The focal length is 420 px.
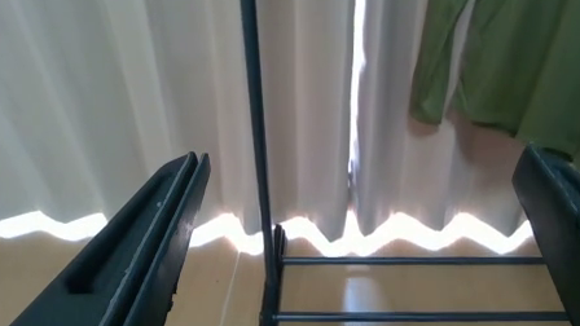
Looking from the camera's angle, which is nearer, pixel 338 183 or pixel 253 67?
pixel 253 67

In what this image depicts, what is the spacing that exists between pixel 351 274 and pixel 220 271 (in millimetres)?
330

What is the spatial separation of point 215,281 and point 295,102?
48.0 cm

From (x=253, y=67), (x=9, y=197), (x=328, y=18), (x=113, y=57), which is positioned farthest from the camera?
(x=9, y=197)

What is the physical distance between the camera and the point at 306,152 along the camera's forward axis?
104.8cm

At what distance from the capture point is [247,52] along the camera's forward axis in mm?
691

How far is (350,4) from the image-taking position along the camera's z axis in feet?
2.630

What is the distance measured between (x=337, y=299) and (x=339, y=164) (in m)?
0.315

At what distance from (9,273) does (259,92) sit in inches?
34.73

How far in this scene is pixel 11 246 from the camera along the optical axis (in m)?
1.228

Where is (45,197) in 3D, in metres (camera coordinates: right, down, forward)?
(-0.655, 0.094, 1.210)

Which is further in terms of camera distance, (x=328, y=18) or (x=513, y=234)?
(x=513, y=234)

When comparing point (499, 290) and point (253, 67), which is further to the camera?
point (499, 290)

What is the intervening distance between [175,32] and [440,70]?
53.7 cm

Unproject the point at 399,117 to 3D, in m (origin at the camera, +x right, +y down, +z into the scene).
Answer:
(0.246, -0.104, 0.945)

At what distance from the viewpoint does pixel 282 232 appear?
115.9 centimetres

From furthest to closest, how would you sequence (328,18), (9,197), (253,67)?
(9,197)
(328,18)
(253,67)

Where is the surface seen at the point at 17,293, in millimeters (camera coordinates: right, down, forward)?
(-663, 320, 1090)

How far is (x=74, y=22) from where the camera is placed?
0.932 m

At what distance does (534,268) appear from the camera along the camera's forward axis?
3.266ft

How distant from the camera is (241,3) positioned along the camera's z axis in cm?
65.1

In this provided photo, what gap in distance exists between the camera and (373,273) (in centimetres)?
103.1

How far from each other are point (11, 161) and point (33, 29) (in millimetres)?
397
